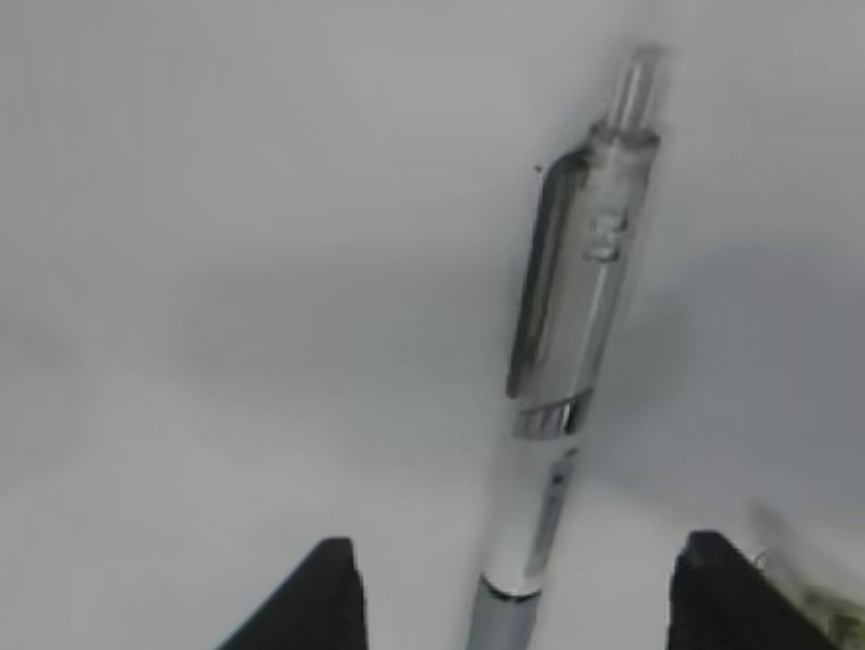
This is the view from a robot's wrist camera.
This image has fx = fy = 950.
<question>Which way should the end effector shift to line up with the yellow-green pen at pixel (844, 621), left or right?
A. left B. right</question>
<answer>B. right</answer>
<question>What is the projected distance from the fingertips to the yellow-green pen at pixel (844, 621) along the approach direction?
A. 2 cm B. 3 cm C. 1 cm</question>
<answer>B. 3 cm</answer>
<question>wrist camera vertical offset from the tool axis to the yellow-green pen at pixel (844, 621)
A. 4 cm down B. 4 cm up</question>
<answer>A. 4 cm down</answer>
<question>Are my finger tips less than 2 cm off from the grey pen at pixel (549, 448)?
A. No B. Yes</question>
<answer>A. No</answer>
